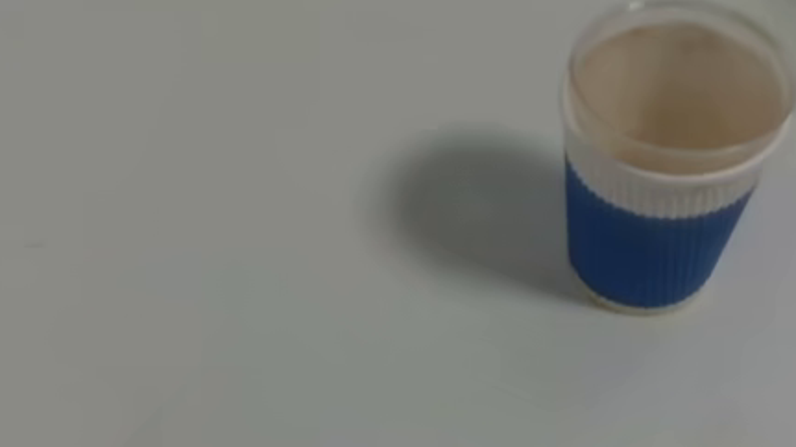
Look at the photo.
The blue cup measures 4.4 centimetres across.
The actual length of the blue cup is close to 6.9 centimetres.
